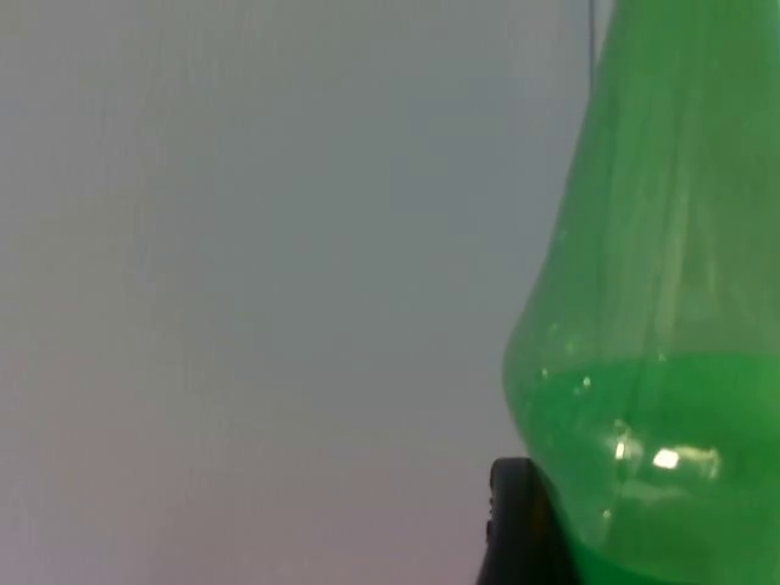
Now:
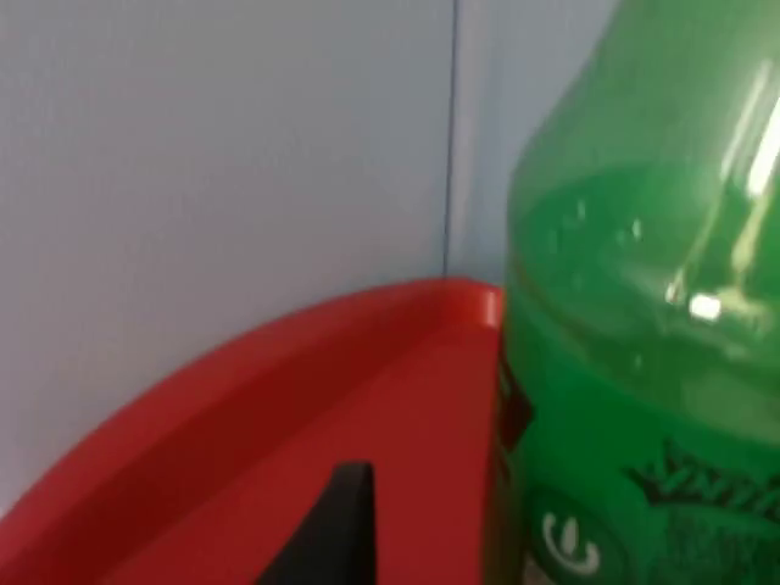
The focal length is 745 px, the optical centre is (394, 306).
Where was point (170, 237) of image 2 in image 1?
out of view
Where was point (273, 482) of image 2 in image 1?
out of view
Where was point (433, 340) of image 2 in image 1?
out of view
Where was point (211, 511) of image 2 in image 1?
out of view
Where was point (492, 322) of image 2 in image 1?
out of view
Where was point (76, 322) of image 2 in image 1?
out of view
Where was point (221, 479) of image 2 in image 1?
out of view
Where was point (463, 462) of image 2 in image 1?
out of view
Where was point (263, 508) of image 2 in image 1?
out of view
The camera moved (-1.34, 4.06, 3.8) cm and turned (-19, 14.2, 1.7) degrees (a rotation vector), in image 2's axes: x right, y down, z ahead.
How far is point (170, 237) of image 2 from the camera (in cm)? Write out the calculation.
Match in image 1: out of view, so can't triangulate
Depth ≈ 23.9 cm
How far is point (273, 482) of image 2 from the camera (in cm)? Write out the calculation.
Match in image 1: out of view, so can't triangulate
Depth ≈ 25.3 cm
